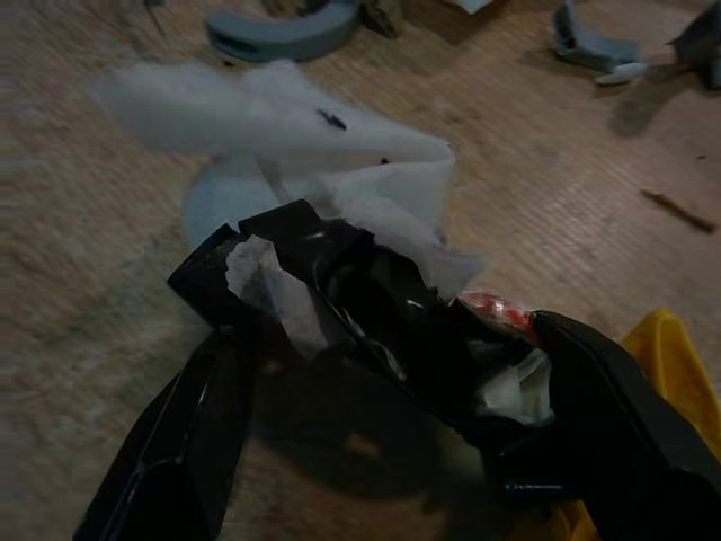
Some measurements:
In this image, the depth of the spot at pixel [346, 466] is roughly 10.2 centimeters.
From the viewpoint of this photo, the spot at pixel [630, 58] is 18.1 centimeters away.
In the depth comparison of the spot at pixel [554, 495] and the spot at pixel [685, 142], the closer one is the spot at pixel [554, 495].
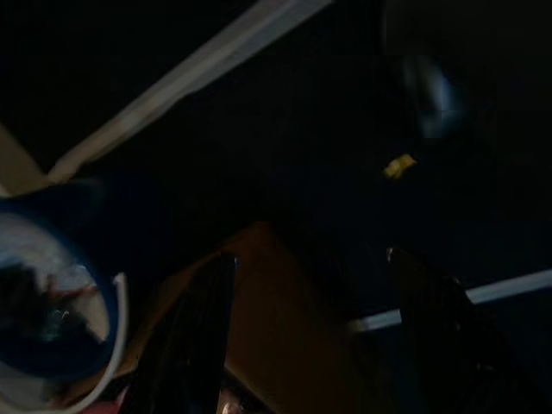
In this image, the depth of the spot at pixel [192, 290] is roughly 8.5 centimeters.
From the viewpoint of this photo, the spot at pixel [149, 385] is 6.3 centimeters away.
